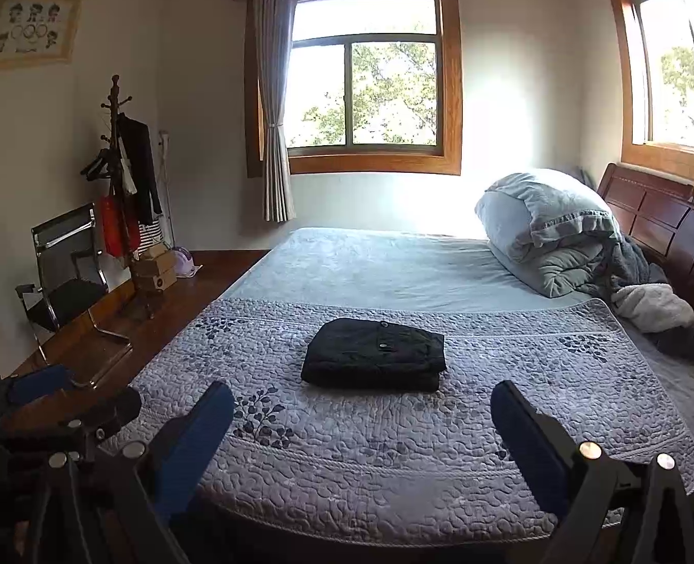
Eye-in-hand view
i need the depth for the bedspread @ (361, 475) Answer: Around 1.7 feet.
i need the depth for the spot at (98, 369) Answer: Around 4.8 feet.
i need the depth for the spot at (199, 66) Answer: Around 7.0 feet.
